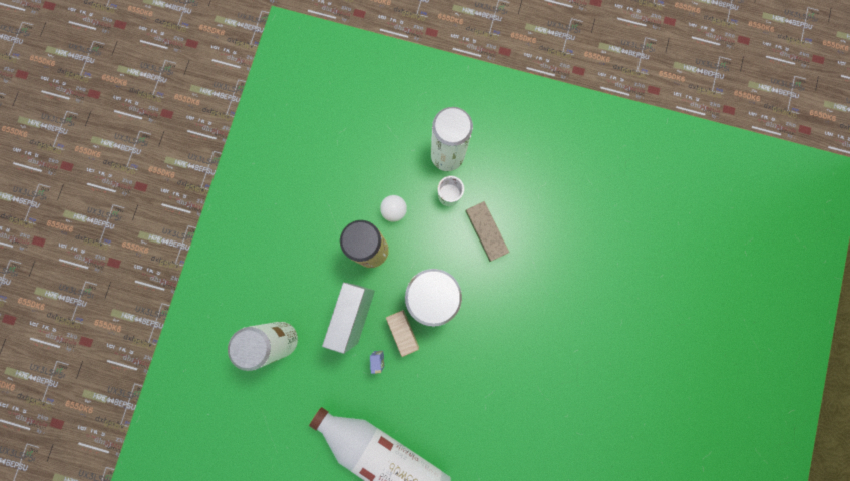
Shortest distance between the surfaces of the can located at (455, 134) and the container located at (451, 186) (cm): 1.9
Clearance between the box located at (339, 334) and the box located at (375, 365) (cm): 2.7
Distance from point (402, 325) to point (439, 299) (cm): 9.0
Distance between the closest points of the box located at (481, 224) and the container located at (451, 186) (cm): 1.7
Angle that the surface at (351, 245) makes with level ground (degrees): 0
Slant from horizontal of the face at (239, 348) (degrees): 0
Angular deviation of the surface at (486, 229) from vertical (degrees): 90
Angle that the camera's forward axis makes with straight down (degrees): 7
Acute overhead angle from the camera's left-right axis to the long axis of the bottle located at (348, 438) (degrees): 33
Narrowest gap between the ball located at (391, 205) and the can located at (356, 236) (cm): 2.4
